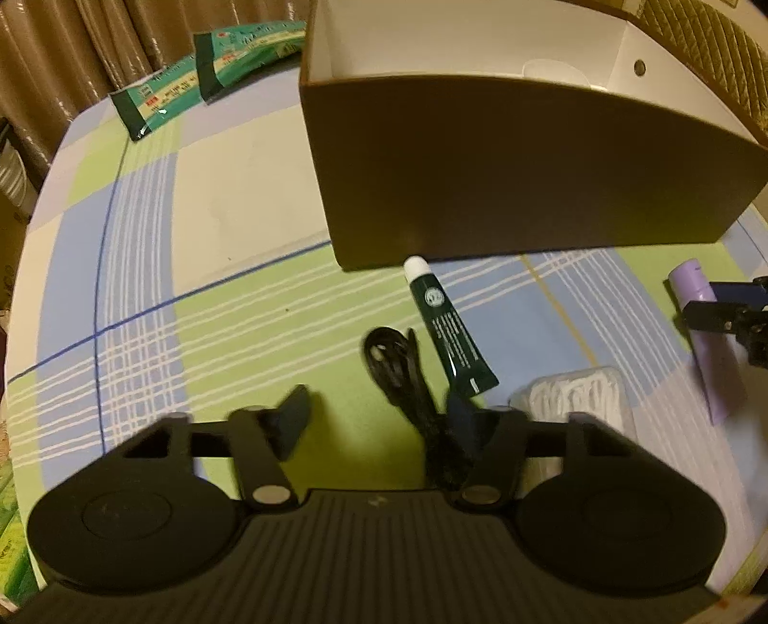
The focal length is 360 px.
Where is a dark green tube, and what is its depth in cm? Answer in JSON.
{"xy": [449, 330], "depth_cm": 17.9}
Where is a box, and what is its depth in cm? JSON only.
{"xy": [504, 162], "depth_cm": 14.2}
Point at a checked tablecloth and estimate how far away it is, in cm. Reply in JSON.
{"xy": [143, 268], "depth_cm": 21.5}
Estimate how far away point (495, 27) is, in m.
0.265
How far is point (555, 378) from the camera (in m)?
0.146
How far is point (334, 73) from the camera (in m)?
0.307
